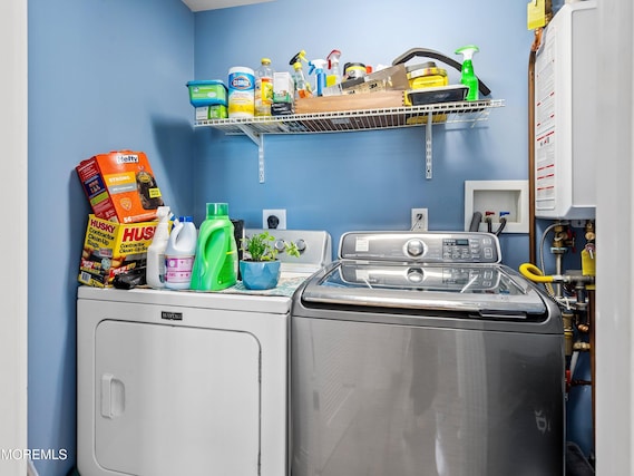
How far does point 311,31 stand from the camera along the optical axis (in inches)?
80.9

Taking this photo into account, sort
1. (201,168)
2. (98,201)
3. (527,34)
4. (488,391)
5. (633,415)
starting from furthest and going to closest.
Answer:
(201,168), (527,34), (98,201), (488,391), (633,415)

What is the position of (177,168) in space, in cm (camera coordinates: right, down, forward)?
(-82, -41, 210)

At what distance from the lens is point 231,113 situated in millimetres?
1807

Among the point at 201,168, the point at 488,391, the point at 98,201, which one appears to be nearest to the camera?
the point at 488,391

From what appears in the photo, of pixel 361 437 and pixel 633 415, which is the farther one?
pixel 361 437

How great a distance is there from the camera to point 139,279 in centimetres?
139

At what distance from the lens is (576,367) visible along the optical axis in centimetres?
177

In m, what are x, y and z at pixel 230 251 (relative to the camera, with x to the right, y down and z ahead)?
(-0.35, 0.05, 1.42)

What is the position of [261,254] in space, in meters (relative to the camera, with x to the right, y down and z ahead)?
(-0.22, 0.07, 1.42)

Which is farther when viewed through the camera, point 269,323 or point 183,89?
point 183,89

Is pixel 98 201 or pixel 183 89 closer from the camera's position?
pixel 98 201

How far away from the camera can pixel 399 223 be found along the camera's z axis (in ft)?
6.49

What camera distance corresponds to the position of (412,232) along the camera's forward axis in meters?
1.73

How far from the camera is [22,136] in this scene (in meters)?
0.61

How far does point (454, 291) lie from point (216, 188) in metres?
1.59

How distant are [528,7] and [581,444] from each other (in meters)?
2.06

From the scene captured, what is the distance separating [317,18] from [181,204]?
134 cm

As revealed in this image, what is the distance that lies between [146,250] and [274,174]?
92 cm

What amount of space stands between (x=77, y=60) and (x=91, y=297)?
0.94 meters

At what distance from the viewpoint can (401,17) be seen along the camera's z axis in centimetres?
193

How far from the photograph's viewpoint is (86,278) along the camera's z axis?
4.57ft

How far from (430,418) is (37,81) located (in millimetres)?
1731
